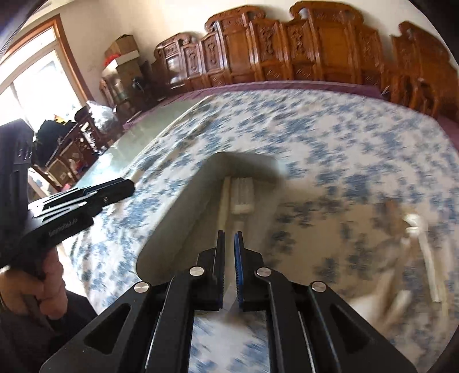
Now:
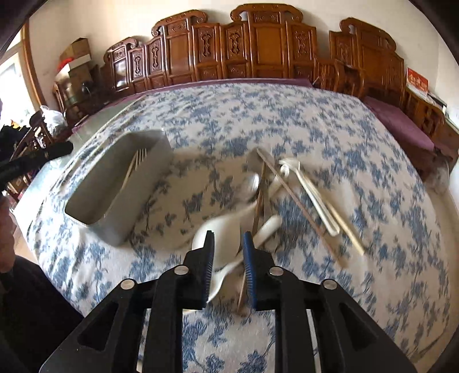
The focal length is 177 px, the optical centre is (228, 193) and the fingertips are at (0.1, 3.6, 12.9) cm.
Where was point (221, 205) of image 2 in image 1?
[359, 274]
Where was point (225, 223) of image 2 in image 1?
[372, 304]
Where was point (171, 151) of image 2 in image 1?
[284, 185]
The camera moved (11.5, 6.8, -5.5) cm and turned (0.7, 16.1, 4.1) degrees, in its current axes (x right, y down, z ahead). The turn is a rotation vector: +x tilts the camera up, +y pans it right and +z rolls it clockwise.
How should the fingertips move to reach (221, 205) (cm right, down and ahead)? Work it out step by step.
In image 1: (359, 274)
Lens distortion: too large to triangulate
Depth by eye ≈ 23.3 cm
Right of the camera = (x − centre x) × depth / focal length = (221 − 228) × 23.3 / 177 = -0.9 cm
Down from the camera = (y − centre y) × depth / focal length = (205 − 193) × 23.3 / 177 = 1.6 cm
Offset = (right, down, depth) − fingertips = (-0.9, 1.6, 23.3) − (0.1, 3.6, 12.9) = (-1.0, -2.0, 10.4) cm
Is that point where the fingertips would close? no
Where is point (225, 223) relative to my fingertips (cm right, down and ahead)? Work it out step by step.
In image 1: (372, 304)
Lens distortion: too large to triangulate
Depth by eye ≈ 19.2 cm
Right of the camera = (x − centre x) × depth / focal length = (225 − 228) × 19.2 / 177 = -0.3 cm
Down from the camera = (y − centre y) × depth / focal length = (223 − 193) × 19.2 / 177 = 3.3 cm
Offset = (right, down, depth) − fingertips = (-0.3, 3.3, 19.2) − (0.1, 3.6, 12.9) = (-0.4, -0.3, 6.3) cm
Is that point where the fingertips would close? no
